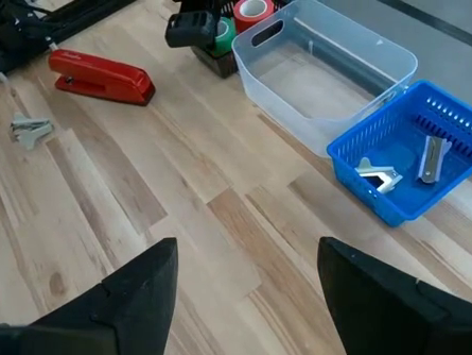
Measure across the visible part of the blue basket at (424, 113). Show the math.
Actual span ≈ 15.4 cm
Edge pixels: (356, 195), (466, 105)
Span in pixels = sqrt((466 - 356)^2 + (195 - 105)^2) = 142 px
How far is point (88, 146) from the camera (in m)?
0.509
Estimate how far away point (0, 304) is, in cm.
40.5
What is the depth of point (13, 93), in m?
0.599
